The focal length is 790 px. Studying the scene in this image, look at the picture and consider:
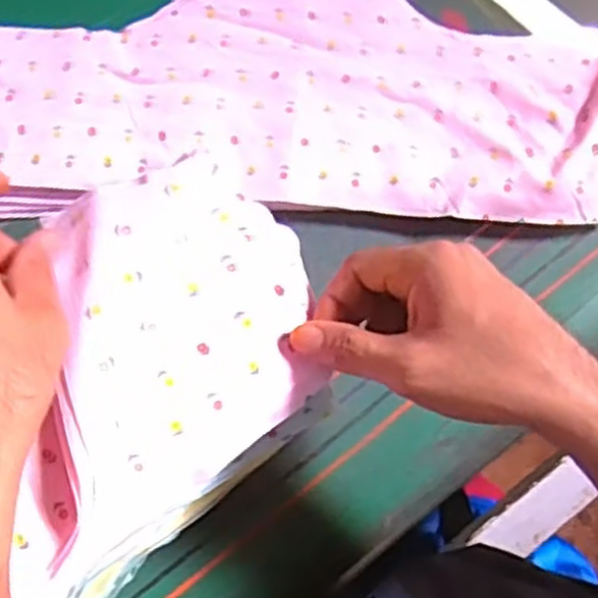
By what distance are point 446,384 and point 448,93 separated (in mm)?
287

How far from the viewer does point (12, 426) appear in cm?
29.8

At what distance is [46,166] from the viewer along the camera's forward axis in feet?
1.82

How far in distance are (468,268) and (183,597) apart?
0.947 ft

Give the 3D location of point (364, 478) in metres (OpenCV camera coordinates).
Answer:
(0.043, 0.120, 0.525)

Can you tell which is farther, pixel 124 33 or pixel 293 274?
pixel 124 33

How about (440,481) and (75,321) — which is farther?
(440,481)

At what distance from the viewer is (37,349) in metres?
0.32

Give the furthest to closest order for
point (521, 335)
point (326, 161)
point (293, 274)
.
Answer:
point (326, 161) > point (293, 274) > point (521, 335)

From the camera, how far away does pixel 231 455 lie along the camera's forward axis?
39.5 centimetres

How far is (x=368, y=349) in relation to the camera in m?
0.37

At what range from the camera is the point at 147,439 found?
376 millimetres

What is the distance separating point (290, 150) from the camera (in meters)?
0.56

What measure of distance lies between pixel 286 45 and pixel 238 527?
342 millimetres

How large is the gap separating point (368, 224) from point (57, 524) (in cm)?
30.1

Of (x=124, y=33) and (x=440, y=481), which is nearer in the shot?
(x=440, y=481)

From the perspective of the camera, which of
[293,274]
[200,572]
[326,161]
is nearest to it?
[293,274]

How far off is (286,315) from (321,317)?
1.8cm

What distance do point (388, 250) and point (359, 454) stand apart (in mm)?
190

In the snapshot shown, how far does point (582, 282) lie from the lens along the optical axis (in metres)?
0.58

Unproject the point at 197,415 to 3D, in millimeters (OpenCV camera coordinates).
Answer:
(-50, 57, 383)

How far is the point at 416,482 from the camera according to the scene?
52.6cm

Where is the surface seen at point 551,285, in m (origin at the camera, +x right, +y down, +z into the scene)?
(0.179, -0.009, 0.570)
